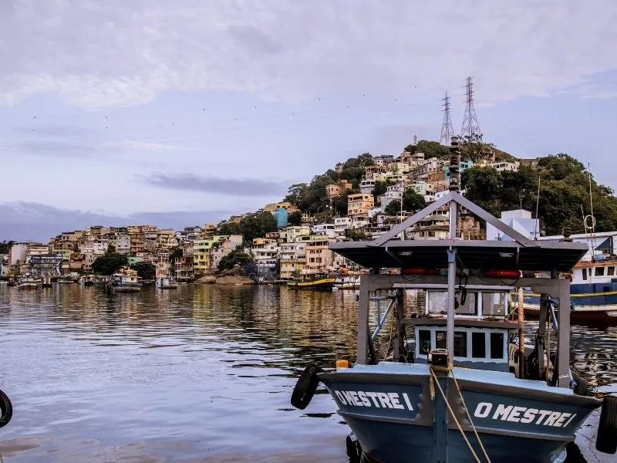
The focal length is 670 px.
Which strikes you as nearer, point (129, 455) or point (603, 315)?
point (129, 455)

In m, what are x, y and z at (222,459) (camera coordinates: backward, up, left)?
(-14.20, -4.88, 1.84)

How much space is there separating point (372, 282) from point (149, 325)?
36.0m

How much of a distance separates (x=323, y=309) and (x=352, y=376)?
5148 centimetres

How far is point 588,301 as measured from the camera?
4672 centimetres

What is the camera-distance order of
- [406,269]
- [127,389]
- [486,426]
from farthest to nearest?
[127,389], [406,269], [486,426]

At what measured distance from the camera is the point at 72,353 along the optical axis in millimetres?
31322

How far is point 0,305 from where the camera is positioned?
242 ft

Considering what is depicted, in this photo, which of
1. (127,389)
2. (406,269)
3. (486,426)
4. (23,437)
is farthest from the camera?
(127,389)

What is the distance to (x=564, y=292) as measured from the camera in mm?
12544

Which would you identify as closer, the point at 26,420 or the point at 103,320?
the point at 26,420

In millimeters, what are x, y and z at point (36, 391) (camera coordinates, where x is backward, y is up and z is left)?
(-21826, -5322, 9037)

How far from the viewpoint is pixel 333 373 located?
11.6 metres

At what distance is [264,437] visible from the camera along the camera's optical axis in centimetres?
1592

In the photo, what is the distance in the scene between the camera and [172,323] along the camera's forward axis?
4802cm

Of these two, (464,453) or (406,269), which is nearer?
(464,453)

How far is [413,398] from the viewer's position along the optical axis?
35.4 ft

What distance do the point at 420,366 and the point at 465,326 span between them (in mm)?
2307

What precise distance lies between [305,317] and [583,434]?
37296 millimetres

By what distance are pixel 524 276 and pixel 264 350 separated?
2072 centimetres

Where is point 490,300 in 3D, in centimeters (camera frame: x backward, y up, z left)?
(-1826, -188, -496)

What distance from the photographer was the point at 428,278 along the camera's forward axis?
1311 centimetres

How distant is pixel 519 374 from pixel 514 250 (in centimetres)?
442
